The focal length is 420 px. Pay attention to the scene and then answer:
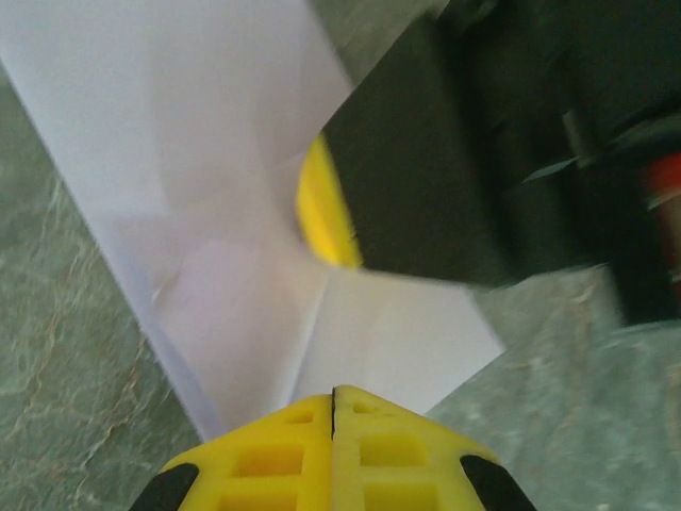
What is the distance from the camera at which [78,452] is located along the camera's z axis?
0.347ft

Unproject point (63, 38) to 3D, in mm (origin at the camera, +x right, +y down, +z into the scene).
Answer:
(-78, -62, 119)

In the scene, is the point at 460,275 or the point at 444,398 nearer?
the point at 460,275

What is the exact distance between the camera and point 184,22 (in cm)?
13.2

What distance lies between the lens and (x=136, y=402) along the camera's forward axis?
0.112 m

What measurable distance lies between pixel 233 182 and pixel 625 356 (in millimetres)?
180

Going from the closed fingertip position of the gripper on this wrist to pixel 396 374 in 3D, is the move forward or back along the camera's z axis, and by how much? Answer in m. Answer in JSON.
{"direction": "forward", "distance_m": 0.047}

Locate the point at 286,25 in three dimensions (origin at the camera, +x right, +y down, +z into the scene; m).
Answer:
(-0.017, -0.081, 0.145)

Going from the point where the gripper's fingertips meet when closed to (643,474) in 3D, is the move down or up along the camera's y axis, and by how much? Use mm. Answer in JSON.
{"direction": "down", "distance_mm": 58}

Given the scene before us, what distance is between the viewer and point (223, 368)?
12.1 cm

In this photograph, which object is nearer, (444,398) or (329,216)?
(329,216)

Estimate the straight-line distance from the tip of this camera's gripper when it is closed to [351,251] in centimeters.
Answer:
3.7

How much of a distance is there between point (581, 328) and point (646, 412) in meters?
0.051

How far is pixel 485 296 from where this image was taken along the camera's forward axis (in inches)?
6.25

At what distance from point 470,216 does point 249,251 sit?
0.071 m

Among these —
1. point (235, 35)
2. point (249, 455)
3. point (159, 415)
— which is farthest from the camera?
point (235, 35)

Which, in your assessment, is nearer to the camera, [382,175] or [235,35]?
[382,175]

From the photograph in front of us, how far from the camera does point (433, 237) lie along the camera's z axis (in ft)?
0.291

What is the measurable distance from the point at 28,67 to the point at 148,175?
1.66 inches

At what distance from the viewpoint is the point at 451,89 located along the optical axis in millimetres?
82

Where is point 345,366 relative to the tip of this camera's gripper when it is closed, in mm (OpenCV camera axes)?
(2, 1, 41)

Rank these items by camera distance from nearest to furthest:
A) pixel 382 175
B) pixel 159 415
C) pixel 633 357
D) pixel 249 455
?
pixel 249 455 → pixel 382 175 → pixel 159 415 → pixel 633 357

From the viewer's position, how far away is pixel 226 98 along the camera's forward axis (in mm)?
134

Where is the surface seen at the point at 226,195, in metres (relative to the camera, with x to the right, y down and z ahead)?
(-0.034, -0.019, 0.129)

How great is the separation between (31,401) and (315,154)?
9.4 centimetres

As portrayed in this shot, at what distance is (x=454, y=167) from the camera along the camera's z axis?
8.3cm

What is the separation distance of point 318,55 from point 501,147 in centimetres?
8.9
